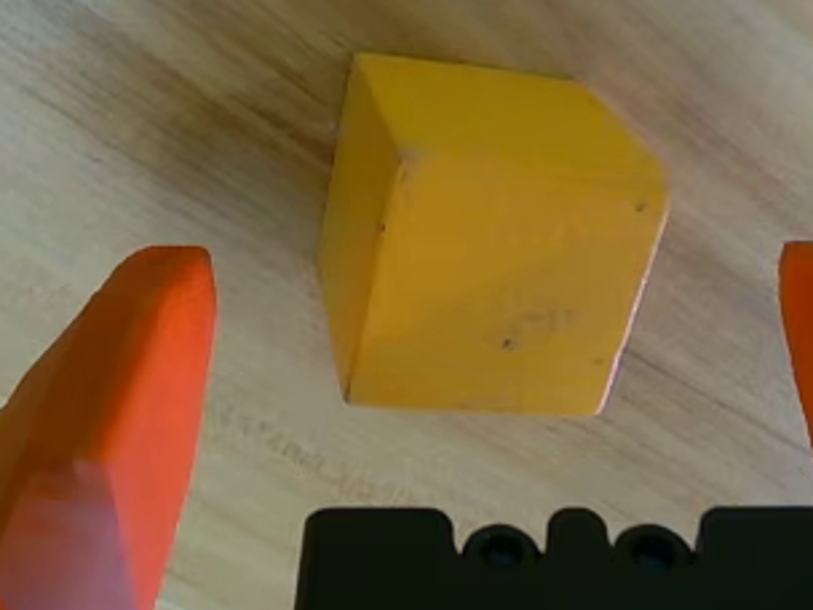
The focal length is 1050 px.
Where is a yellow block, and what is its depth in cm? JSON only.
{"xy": [496, 207], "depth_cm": 13.4}
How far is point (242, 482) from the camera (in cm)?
19.9
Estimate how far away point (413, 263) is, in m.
0.14
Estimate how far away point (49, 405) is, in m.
0.10
